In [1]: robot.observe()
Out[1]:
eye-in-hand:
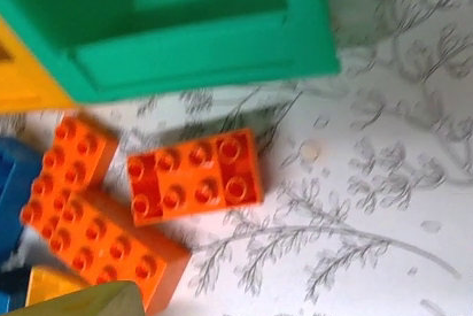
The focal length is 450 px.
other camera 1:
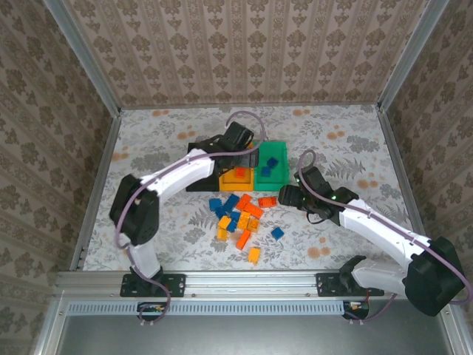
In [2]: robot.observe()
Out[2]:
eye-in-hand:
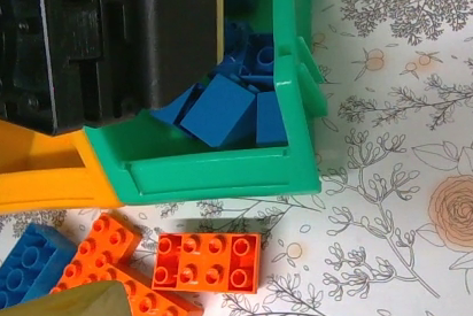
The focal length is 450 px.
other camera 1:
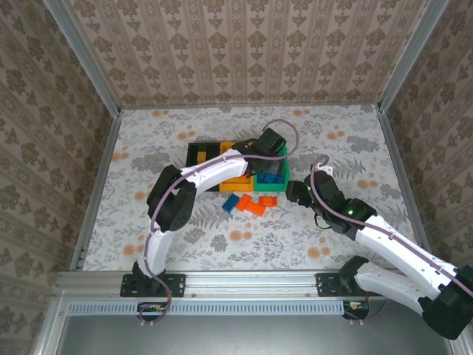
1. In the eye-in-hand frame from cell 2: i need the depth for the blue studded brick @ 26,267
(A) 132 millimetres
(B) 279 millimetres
B
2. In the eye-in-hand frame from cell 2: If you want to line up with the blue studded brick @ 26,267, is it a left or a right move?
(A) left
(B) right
A
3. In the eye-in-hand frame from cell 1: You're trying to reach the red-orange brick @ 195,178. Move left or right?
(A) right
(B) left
B
